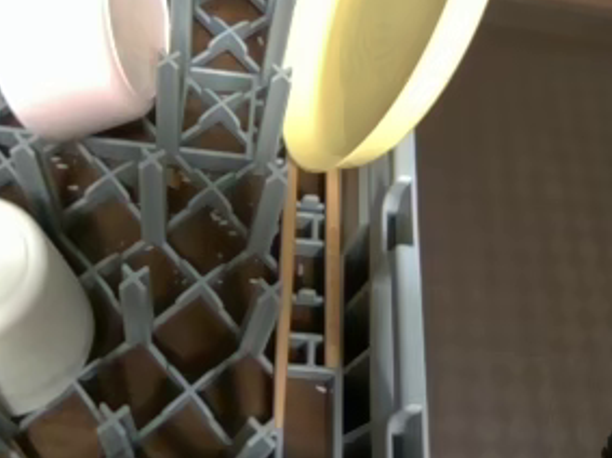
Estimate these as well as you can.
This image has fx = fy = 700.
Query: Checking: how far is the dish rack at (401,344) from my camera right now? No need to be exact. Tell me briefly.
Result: Roughly 11 in.
